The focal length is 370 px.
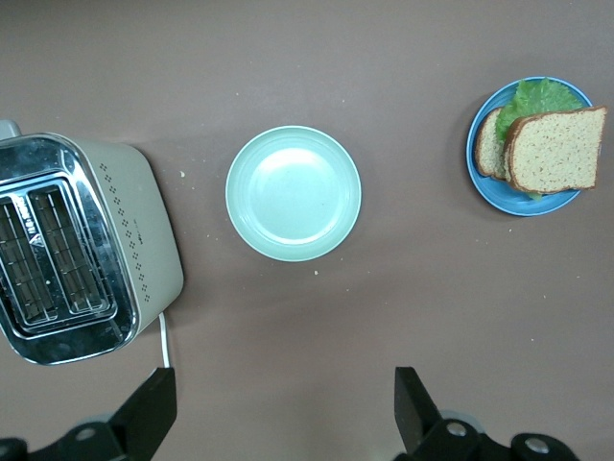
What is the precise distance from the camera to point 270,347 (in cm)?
60.9

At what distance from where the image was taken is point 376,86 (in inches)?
21.33

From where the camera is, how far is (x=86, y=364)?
61.2 centimetres

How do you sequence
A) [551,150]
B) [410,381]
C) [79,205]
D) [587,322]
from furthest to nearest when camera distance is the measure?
[587,322] > [551,150] > [79,205] > [410,381]

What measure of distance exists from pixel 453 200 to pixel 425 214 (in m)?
0.048

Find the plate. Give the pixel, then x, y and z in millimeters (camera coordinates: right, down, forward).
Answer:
[537,203], at (346, -48, 560)

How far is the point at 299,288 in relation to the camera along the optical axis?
0.593 m

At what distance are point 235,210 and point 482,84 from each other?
409mm

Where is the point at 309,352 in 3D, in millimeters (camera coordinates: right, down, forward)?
(-1, 195, 612)

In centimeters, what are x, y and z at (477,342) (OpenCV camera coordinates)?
(27.7, 17.8, 61.3)

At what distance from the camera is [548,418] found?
0.639 meters

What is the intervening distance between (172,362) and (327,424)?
0.283m

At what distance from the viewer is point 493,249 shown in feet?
1.922

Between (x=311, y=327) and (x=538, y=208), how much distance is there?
39.6 centimetres

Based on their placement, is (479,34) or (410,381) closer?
(410,381)

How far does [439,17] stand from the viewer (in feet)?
1.727

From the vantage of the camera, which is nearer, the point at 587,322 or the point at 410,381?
the point at 410,381

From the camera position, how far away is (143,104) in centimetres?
54.2
